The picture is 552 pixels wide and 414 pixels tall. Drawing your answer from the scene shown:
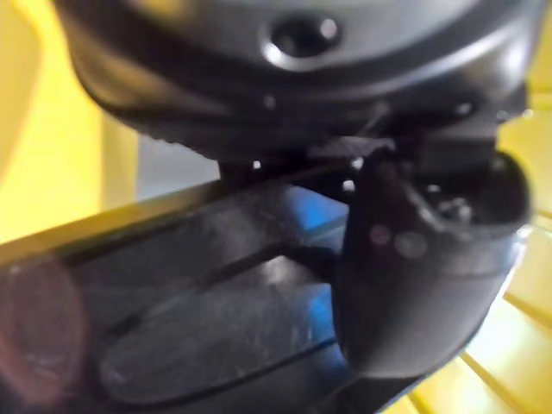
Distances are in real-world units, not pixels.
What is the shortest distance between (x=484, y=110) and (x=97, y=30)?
0.06m

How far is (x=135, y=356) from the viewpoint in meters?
0.07

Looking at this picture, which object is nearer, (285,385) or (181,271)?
(181,271)

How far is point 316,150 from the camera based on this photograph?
6.8cm

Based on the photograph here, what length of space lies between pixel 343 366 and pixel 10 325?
0.10 meters

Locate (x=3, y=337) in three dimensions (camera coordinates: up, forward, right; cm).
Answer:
(-2.6, 5.6, -6.4)

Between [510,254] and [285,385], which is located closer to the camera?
[510,254]

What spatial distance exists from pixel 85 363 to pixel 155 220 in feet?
0.14

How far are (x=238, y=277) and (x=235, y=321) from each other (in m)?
0.01

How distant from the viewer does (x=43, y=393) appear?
6.2 cm

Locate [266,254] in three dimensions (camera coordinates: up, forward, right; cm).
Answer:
(-1.0, 7.7, -0.6)

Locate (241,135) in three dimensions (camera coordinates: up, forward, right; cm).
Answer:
(1.7, 5.0, -0.9)

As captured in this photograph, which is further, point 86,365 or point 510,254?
point 86,365

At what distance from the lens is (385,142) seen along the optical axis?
49mm

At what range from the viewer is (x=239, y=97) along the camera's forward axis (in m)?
0.04

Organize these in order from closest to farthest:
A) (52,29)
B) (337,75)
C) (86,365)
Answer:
(337,75)
(86,365)
(52,29)

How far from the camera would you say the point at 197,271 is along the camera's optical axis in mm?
70

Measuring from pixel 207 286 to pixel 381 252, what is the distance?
1.93 inches

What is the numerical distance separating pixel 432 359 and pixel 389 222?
0.04 meters

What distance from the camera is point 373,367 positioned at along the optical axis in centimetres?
6.2

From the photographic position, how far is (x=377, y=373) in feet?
0.20

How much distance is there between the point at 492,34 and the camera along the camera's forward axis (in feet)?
0.12

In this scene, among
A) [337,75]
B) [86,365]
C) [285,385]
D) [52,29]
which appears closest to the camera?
[337,75]
